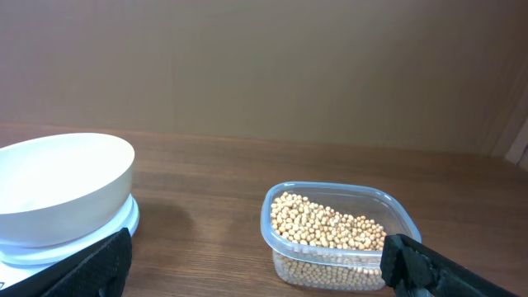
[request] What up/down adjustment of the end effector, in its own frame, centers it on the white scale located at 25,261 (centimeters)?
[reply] 13.7 down
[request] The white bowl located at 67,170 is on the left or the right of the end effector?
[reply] left
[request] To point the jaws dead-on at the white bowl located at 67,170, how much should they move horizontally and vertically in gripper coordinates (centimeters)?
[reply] 26.6 left, then 10.6 down
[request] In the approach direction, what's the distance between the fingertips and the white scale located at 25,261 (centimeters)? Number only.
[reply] 11.6
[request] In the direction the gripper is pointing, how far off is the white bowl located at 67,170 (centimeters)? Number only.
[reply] 24.2
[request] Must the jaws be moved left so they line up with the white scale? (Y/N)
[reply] Y
